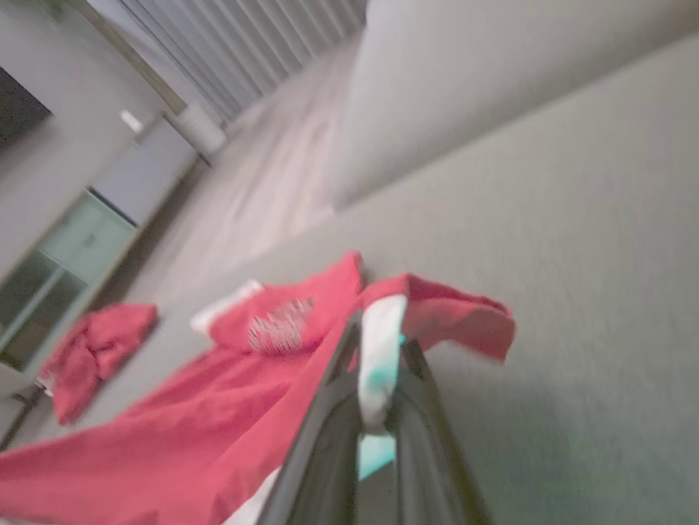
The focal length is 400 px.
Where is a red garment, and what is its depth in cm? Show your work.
Pixel: (104, 338)
Endpoints: (52, 397), (133, 304)
Apparent span = sqrt((133 - 52)^2 + (397 - 304)^2) = 123 px
Actual span: about 16.8 cm
Distance = focal length * actual span / apparent span = 400 * 16.8 / 123 = 54.6 cm
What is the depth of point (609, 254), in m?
0.228
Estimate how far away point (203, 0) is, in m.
3.210
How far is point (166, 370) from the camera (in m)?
0.458
